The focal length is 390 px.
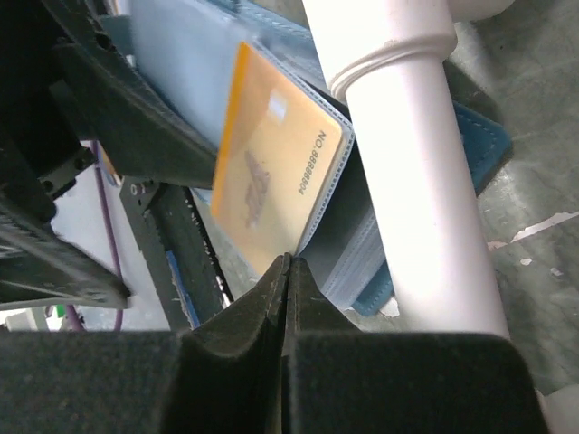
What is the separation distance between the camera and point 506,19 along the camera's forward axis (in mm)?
118

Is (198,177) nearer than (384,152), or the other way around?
(384,152)

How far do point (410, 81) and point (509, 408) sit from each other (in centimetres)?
7.5

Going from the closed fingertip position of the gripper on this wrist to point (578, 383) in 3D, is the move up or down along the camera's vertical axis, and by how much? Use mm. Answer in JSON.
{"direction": "down", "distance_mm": 36}

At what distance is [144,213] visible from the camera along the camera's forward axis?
0.36 m

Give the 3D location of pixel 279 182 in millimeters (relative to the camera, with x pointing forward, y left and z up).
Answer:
(138, 4, 12)

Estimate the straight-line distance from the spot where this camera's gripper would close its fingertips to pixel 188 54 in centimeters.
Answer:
9.4

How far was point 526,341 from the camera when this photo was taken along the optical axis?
0.13m

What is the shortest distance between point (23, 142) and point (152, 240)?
190 millimetres

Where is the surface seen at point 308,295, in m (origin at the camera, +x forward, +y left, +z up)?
(0.100, -0.005, -0.020)

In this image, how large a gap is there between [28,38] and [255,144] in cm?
11.1

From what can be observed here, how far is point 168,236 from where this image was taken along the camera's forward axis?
341mm

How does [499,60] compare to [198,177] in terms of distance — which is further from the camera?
[198,177]

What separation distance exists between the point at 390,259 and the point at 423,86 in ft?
0.14

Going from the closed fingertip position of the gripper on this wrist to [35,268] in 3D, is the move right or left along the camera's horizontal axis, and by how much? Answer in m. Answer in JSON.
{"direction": "left", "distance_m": 0.086}

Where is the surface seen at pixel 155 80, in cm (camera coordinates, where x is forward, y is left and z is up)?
(18.4, 6.2, 6.3)

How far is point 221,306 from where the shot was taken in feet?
0.98

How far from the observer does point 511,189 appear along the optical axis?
0.13 meters

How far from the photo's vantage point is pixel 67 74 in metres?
0.17

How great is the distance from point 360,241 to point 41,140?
15.9 cm

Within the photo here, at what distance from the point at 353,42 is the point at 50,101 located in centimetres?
16.3

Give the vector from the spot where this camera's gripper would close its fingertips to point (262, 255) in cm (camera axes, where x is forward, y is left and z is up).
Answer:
(1.2, 1.1, 0.2)

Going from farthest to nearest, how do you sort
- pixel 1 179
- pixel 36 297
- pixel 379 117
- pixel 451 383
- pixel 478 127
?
pixel 1 179, pixel 36 297, pixel 478 127, pixel 379 117, pixel 451 383

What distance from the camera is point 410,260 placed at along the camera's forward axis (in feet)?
0.31

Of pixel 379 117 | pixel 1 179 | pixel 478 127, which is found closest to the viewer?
pixel 379 117

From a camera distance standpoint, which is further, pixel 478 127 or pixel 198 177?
pixel 198 177

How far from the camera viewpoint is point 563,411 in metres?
0.10
